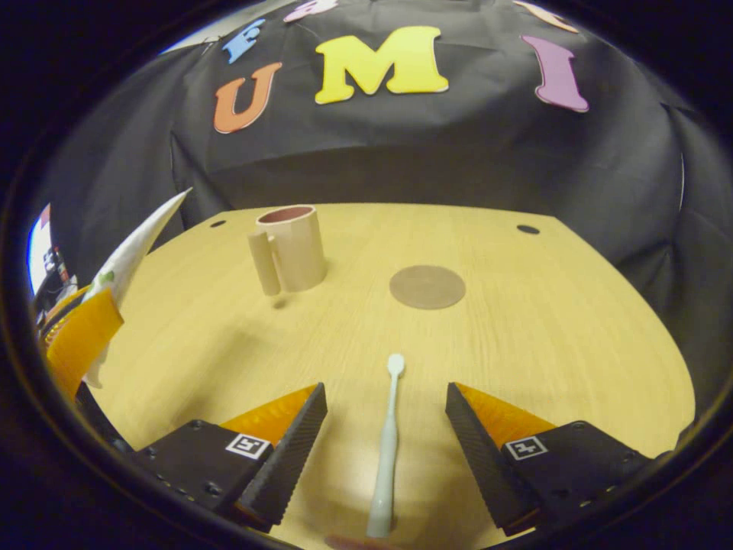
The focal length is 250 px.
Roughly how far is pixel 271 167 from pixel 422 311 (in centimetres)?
71.1

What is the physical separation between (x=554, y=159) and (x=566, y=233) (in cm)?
22.3

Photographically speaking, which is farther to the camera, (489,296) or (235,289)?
(235,289)

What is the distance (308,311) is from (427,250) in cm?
22.5

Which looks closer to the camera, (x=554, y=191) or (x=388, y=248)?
(x=388, y=248)

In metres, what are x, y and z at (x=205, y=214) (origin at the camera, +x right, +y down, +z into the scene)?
(-0.724, -0.307, 0.891)

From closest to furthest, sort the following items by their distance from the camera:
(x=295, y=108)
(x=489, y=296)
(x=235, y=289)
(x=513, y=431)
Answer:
1. (x=513, y=431)
2. (x=489, y=296)
3. (x=235, y=289)
4. (x=295, y=108)

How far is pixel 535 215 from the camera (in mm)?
535

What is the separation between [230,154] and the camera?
27.12 inches

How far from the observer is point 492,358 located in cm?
19.0

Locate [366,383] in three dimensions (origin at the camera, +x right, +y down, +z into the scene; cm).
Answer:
(-0.2, 10.2, 18.6)

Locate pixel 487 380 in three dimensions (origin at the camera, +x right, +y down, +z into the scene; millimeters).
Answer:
(101, 102, 171)

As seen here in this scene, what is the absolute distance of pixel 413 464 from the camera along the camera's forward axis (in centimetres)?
11.7

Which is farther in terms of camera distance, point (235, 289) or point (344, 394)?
point (235, 289)

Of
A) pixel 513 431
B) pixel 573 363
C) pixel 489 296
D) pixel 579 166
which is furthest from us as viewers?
pixel 579 166

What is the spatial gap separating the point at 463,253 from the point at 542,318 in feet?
0.60

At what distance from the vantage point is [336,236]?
47.6 cm

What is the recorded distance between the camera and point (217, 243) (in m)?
0.53

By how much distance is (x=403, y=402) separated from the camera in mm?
166

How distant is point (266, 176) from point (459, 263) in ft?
2.26

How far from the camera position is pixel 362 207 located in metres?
0.65

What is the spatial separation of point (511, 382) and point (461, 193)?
0.56 meters

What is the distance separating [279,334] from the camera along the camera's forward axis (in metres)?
0.25
